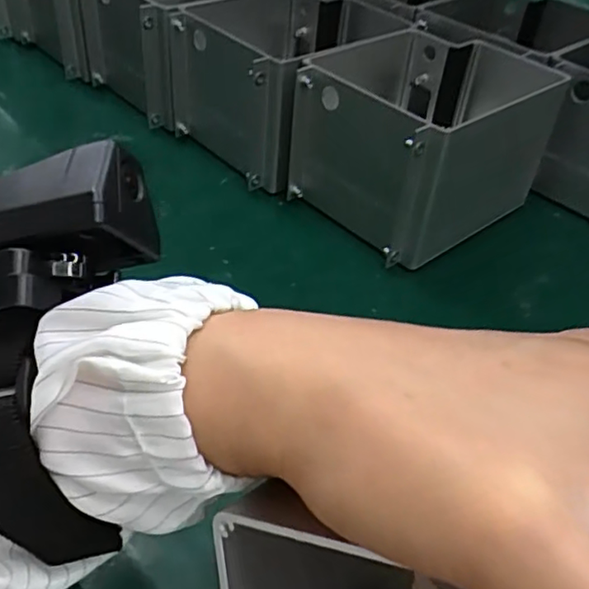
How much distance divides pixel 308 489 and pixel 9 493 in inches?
3.01

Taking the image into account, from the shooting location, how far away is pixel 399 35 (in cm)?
47.7

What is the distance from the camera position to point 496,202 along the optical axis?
1.543 feet

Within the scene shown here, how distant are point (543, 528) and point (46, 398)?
0.349ft

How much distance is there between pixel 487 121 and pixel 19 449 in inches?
13.20

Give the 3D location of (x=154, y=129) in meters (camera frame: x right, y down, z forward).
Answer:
(-0.126, -0.149, 0.562)

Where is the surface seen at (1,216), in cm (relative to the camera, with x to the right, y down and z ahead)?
(-7.7, -2.0, 16.3)

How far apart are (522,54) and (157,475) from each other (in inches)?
17.36

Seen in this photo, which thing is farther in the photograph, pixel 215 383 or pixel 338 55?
pixel 338 55

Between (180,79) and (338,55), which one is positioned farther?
(180,79)

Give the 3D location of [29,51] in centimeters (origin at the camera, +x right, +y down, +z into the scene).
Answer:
(-28.2, -25.8, 66.1)

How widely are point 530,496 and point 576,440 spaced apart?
27 millimetres

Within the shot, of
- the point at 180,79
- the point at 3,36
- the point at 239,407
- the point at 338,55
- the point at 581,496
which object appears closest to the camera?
the point at 581,496

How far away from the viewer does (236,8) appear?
0.546 m

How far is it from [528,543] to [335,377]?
49 millimetres

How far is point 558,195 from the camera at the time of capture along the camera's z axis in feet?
1.678

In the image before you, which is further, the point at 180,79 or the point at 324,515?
the point at 180,79

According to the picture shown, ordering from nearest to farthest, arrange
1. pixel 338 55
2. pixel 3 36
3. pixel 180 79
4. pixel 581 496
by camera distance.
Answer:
pixel 581 496 → pixel 338 55 → pixel 180 79 → pixel 3 36

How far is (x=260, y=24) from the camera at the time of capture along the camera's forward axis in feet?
1.945

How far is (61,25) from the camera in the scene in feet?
1.990

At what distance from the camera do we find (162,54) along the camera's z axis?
0.509 metres

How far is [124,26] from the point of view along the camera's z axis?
1.847ft

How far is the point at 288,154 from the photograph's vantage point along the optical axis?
0.464 meters
